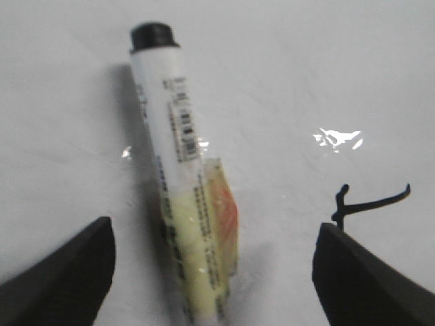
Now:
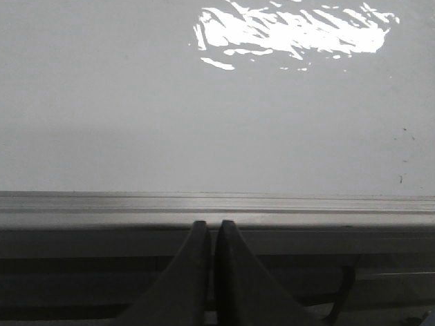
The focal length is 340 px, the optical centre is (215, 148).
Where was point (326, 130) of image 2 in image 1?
out of view
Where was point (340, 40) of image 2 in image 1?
out of view
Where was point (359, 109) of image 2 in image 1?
out of view
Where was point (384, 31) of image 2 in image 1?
out of view
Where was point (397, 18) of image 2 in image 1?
out of view
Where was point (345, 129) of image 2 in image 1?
out of view
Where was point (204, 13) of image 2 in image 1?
out of view
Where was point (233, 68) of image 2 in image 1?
out of view
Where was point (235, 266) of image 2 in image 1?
on the gripper
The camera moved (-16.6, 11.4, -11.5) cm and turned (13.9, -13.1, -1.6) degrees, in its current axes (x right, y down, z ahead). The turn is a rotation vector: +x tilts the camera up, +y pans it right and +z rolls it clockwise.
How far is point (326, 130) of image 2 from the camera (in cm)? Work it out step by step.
Same point in image 1: out of view, so can't triangulate
Depth ~ 21.1 cm
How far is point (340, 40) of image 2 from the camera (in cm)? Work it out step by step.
Same point in image 1: out of view, so can't triangulate
Depth ~ 21.9 cm
